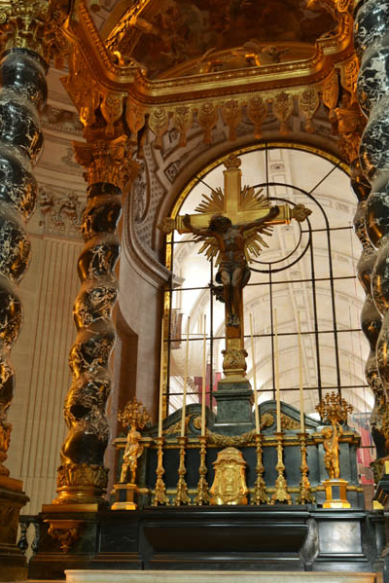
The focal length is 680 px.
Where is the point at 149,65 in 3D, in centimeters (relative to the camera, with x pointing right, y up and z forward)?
(-94, 467, 1424)

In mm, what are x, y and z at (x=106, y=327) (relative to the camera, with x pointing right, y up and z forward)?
(-1045, -428, 8080)

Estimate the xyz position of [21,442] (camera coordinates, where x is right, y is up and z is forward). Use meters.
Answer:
(-2.60, -2.27, 10.23)

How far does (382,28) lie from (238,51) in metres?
6.10

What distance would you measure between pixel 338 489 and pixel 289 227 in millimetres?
10915

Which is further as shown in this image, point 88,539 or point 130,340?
point 130,340

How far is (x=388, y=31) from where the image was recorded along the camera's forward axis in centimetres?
561

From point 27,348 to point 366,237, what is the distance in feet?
18.7

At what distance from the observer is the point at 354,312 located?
16.2 meters

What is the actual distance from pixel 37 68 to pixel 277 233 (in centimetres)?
1090

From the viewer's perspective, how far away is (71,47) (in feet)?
25.4

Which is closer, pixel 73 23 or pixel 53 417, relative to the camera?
pixel 73 23

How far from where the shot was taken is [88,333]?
7.98 meters

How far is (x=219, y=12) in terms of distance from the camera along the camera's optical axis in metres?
14.2

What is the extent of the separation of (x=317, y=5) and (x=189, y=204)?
493 cm

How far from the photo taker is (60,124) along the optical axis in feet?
41.2

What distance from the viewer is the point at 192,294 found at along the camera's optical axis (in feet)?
50.6

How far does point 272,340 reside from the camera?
1619 centimetres

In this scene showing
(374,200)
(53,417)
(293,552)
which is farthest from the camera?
(53,417)

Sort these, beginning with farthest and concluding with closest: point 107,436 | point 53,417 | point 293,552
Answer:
point 53,417 > point 107,436 > point 293,552

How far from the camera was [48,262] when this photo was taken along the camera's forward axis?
11492 millimetres

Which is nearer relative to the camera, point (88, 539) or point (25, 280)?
point (88, 539)

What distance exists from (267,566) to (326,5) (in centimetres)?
663
